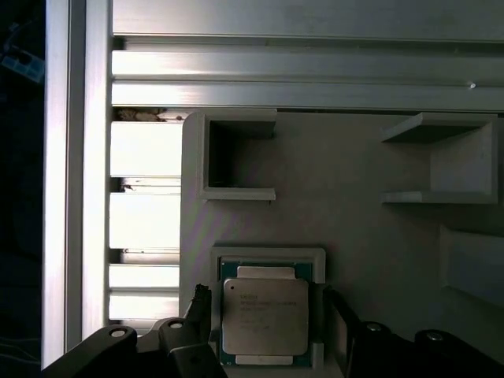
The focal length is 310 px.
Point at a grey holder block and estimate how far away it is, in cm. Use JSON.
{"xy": [462, 139], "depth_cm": 14.4}
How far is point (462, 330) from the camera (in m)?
0.17
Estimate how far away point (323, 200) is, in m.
0.17
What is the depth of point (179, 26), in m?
0.17
